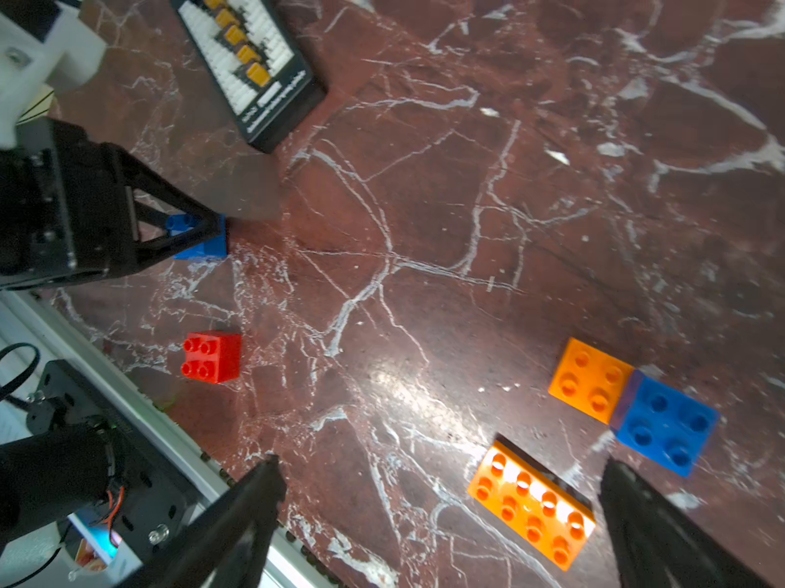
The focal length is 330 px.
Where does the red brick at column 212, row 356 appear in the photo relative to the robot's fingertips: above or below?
above
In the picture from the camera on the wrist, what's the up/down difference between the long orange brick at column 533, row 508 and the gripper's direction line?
down by 3.8 inches
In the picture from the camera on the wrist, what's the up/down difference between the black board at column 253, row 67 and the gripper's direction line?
up by 4.5 inches
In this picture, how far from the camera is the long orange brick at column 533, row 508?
approx. 7.3 inches
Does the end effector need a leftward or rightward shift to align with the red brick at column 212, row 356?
left
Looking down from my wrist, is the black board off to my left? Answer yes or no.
yes
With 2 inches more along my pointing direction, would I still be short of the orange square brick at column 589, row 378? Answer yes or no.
yes
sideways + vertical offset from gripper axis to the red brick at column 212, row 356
left by 6.5 inches and down by 2.4 inches
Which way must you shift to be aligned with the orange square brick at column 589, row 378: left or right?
right
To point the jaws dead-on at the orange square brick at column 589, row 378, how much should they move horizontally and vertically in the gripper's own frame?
right by 3.1 inches and down by 1.2 inches
